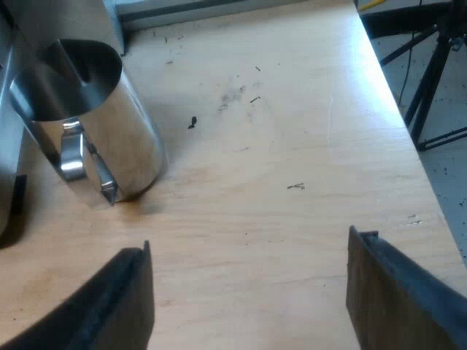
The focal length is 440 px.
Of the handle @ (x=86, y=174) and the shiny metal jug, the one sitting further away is the shiny metal jug.
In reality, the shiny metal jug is 3 inches wide.
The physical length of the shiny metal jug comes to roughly 5 inches.
